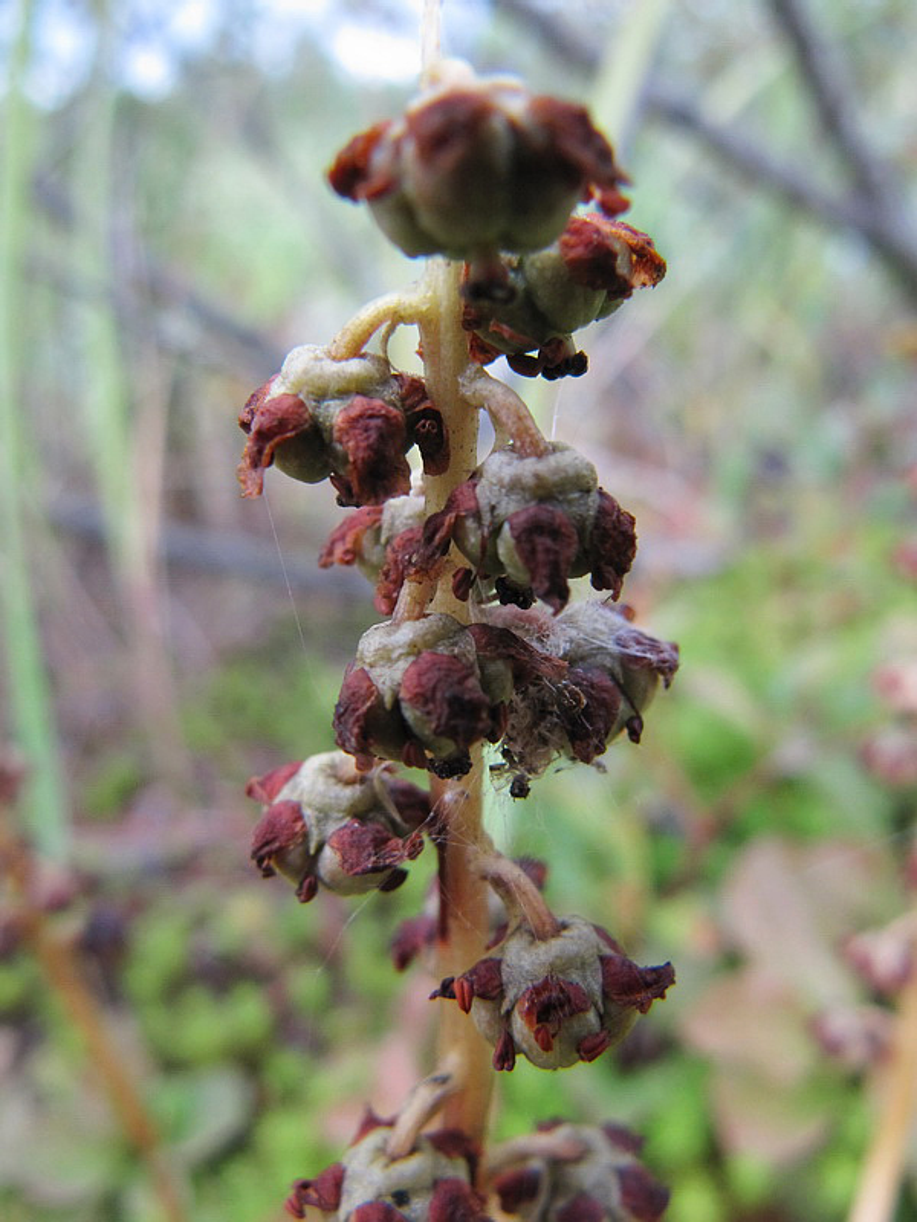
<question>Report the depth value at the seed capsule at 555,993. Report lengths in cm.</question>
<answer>about 4.3 cm</answer>
